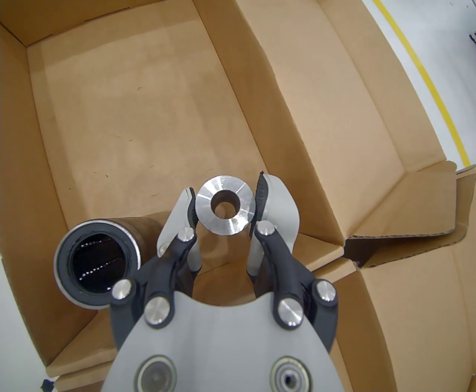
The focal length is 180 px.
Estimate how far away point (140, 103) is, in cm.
18.1
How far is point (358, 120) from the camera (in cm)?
17.7
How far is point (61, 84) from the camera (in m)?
0.175
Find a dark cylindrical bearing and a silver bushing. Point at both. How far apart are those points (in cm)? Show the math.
Dark cylindrical bearing: pixel (99, 259), depth ≈ 11.0 cm
Silver bushing: pixel (207, 202), depth ≈ 11.1 cm
Offset in the image plane ≈ 7.7 cm
Depth offset = 11.1 − 11.0 = 0.1 cm
Distance = √(offset in the image plane² + depth offset²) = √(7.7² + 0.1²) = 7.7 cm
